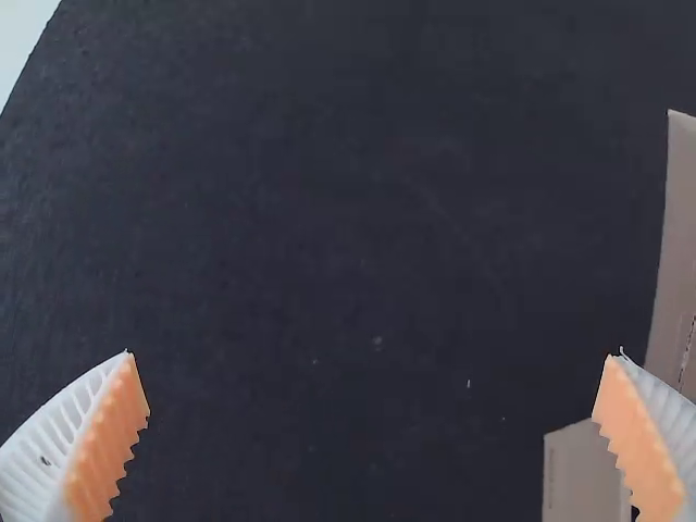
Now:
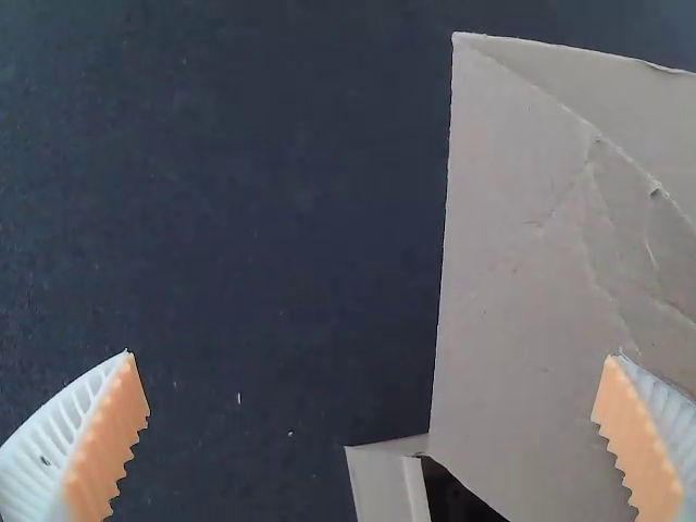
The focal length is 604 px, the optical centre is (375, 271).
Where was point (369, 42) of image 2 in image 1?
[583, 130]
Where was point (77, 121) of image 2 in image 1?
[349, 141]
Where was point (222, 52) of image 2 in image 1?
[472, 115]
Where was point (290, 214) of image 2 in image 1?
[524, 250]
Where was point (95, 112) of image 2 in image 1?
[365, 138]
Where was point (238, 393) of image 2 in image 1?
[469, 379]
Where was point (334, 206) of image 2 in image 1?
[556, 250]
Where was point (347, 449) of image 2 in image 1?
[546, 436]
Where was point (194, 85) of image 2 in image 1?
[450, 136]
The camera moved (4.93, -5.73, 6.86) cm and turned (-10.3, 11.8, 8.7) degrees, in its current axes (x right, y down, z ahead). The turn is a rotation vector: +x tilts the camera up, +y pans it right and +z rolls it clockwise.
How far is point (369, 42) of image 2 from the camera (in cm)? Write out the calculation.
Match in image 1: (583, 130)
Lens distortion: too large to triangulate
Depth by eye ≈ 32.7 cm
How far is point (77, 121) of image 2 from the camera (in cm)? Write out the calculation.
Match in image 1: (349, 141)
Lens distortion: too large to triangulate
Depth by eye ≈ 26.6 cm
